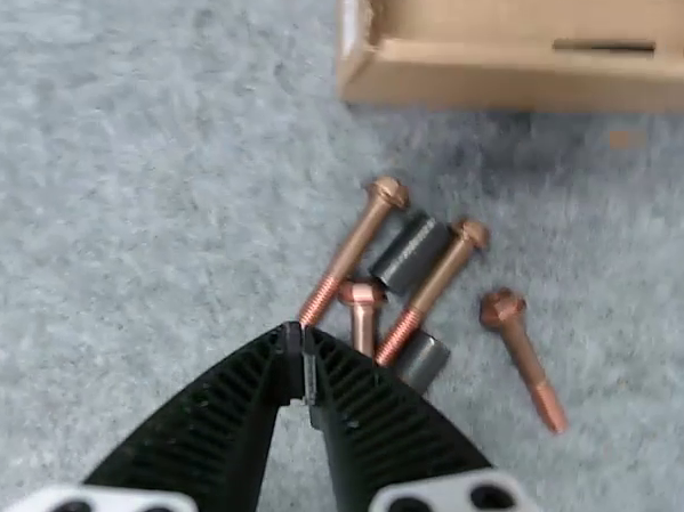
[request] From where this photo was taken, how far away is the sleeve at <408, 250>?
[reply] 21.0 cm.
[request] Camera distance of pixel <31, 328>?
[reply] I'd estimate 20.2 cm.
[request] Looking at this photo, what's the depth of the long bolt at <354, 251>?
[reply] The depth is 21.1 cm.
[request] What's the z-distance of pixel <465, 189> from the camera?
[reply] It's 22.4 cm away.
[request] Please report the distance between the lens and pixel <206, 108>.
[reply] Roughly 20.2 cm from the viewpoint.
